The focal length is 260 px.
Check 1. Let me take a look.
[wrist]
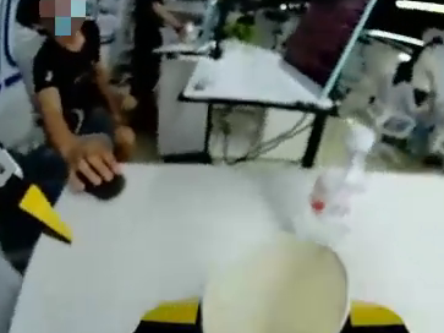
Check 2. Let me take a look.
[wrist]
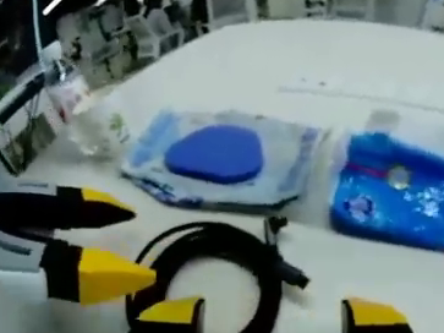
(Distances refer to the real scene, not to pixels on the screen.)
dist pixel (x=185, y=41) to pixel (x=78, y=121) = 2.64 m
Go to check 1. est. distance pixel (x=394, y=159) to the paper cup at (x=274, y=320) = 3.02 m
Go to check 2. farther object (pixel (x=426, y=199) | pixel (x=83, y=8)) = pixel (x=83, y=8)
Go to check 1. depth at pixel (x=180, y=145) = 1.96 m
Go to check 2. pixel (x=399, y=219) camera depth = 0.14 m
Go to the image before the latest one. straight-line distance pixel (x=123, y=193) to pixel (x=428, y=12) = 5.53 m
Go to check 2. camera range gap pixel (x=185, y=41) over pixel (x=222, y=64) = 2.07 m
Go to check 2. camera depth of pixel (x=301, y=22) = 0.74 m
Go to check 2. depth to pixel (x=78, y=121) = 0.29 m
